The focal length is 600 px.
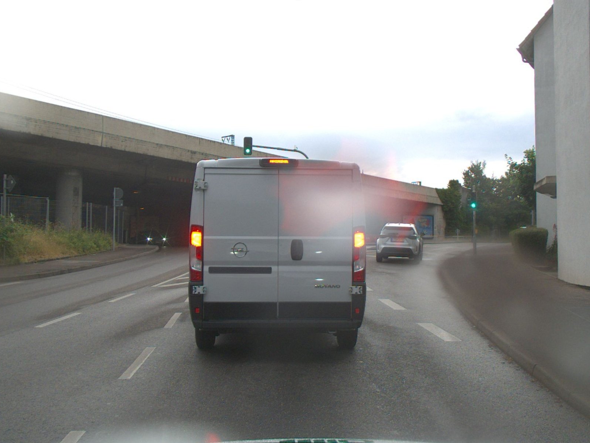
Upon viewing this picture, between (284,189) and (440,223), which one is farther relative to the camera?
(440,223)

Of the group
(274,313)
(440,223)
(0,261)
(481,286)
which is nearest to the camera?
(274,313)

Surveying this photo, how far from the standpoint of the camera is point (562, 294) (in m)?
11.8

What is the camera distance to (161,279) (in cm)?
1683

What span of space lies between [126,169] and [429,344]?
113 ft

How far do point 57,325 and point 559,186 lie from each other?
12.3 meters

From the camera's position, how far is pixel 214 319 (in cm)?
657

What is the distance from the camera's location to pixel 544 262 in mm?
21053

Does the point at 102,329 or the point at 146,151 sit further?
the point at 146,151

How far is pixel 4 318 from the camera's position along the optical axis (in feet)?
32.3

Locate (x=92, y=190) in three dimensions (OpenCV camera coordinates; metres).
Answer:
(-18.53, -2.72, 54.48)

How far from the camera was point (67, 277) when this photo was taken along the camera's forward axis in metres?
17.7

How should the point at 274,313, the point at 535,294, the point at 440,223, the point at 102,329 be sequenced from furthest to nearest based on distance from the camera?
the point at 440,223, the point at 535,294, the point at 102,329, the point at 274,313

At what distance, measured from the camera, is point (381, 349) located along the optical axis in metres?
6.56

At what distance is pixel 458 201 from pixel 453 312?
65257 millimetres

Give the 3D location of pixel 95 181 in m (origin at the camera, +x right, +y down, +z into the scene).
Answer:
(-14.77, -2.84, 44.10)

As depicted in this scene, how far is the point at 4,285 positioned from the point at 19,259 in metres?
4.68

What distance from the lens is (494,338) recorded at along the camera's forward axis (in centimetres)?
826

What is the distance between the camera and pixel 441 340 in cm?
786

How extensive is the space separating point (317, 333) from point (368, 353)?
0.62m

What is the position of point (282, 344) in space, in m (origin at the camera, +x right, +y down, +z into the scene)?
(-0.14, 1.29, 6.60)

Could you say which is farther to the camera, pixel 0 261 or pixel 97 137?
pixel 97 137

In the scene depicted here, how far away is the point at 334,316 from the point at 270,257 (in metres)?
0.96
